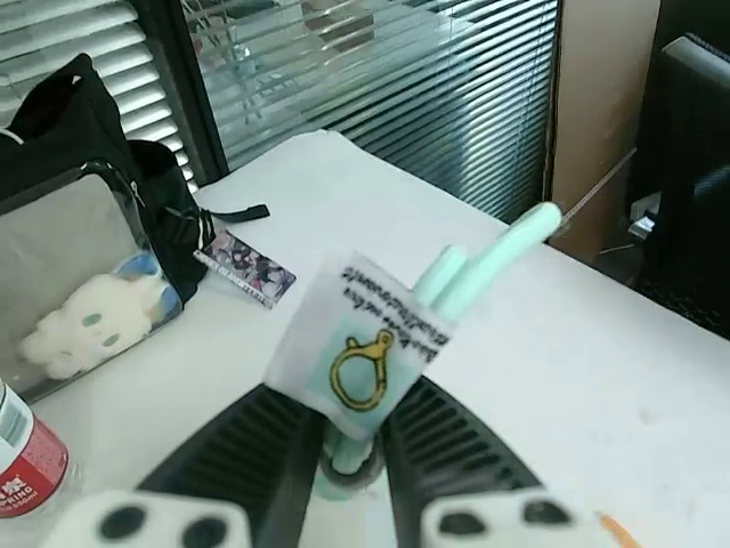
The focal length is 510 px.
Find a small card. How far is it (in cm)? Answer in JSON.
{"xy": [245, 268], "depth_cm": 54.4}
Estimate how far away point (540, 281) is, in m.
0.531
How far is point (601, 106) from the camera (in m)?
1.180
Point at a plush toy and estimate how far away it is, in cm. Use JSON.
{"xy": [100, 319], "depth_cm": 45.9}
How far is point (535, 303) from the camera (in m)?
0.511
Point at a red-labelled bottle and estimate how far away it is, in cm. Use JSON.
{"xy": [24, 457], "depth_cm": 35.7}
